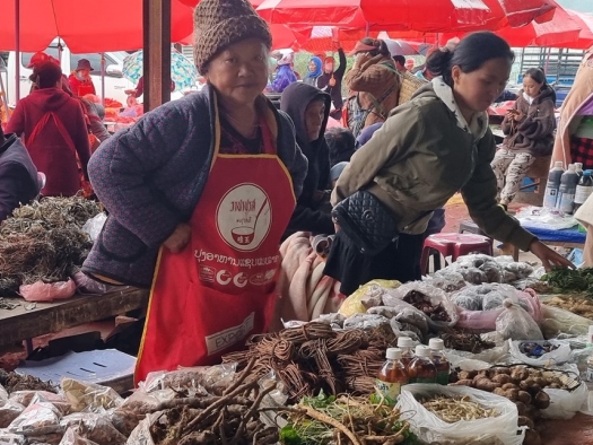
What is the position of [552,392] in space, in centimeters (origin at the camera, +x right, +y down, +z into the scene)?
(80, 54, 269)

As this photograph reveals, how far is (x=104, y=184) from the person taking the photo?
112 inches

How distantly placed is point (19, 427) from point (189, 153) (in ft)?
3.78

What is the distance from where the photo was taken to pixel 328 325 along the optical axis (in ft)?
9.31

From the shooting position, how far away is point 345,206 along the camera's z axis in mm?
3773

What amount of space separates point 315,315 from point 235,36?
1.74 m

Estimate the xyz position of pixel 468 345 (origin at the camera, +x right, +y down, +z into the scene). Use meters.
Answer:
(0.61, 0.45, 3.04)

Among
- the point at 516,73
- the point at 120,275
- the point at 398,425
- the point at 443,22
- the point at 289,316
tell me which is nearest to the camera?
the point at 398,425

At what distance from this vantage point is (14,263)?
4161mm

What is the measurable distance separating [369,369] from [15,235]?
99.5 inches

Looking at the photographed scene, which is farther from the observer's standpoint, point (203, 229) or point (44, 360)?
point (44, 360)

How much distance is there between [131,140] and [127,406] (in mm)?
1034

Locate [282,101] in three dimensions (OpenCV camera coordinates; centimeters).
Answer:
(-11, -86, 596)

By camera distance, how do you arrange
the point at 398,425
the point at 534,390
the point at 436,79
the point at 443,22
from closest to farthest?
the point at 398,425 → the point at 534,390 → the point at 436,79 → the point at 443,22

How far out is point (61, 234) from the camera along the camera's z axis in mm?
4366

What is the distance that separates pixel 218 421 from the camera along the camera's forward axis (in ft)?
6.31

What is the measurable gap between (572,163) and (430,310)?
17.9 feet

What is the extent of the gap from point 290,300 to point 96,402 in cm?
205

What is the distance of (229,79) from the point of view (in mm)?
2835

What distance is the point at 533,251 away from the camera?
4211 millimetres

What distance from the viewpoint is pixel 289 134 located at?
3.18 metres

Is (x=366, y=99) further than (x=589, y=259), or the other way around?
(x=366, y=99)
